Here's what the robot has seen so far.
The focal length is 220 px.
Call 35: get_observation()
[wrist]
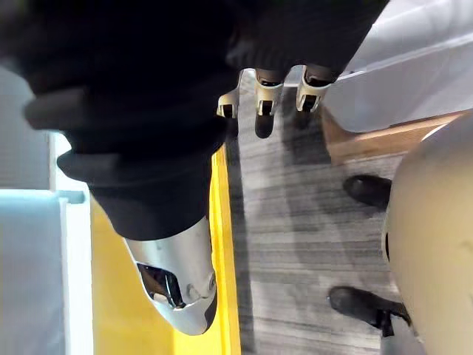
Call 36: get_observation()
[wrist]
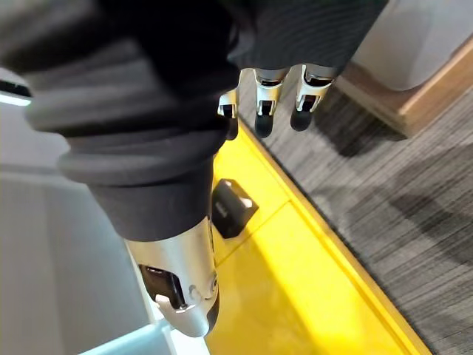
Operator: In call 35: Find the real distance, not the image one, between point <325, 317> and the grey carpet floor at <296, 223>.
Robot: 10 inches
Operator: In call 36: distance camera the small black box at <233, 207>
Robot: 22 inches
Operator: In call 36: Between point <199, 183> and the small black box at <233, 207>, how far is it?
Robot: 19 inches
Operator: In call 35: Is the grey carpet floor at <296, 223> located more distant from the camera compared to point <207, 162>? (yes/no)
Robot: yes
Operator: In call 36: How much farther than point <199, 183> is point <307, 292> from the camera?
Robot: 14 inches
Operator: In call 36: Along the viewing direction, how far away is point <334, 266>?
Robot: 16 inches
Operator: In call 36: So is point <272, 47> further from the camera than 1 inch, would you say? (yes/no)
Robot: yes
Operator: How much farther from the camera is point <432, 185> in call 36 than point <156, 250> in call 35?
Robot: 16 inches
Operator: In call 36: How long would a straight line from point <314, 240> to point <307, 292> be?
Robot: 4 inches
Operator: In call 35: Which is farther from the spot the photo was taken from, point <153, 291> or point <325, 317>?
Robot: point <325, 317>
